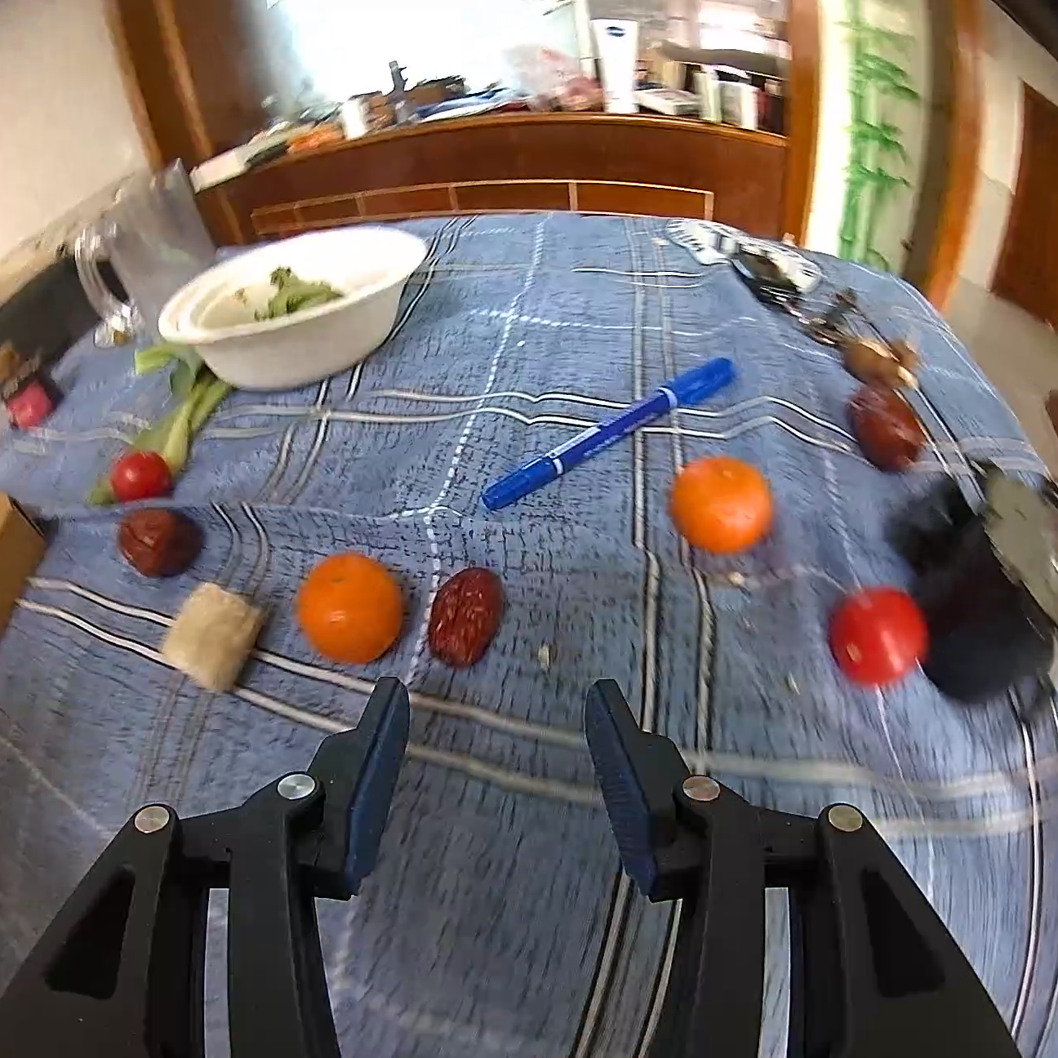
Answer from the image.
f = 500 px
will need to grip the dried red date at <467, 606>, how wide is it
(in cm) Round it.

2 cm

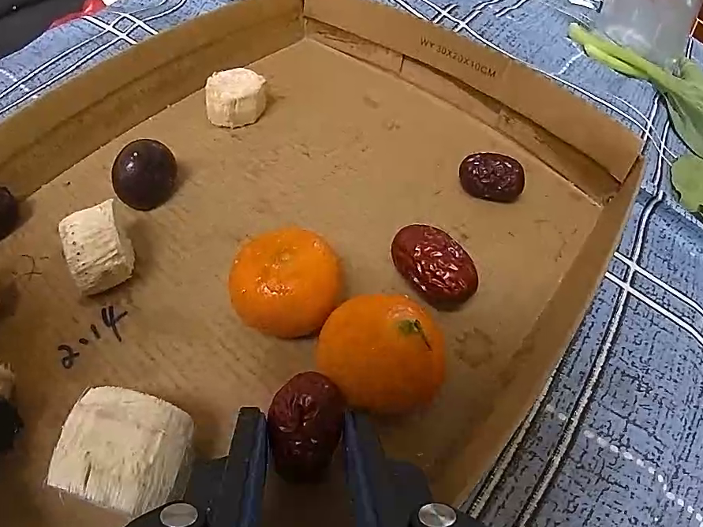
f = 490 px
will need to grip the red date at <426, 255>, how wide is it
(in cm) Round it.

2 cm

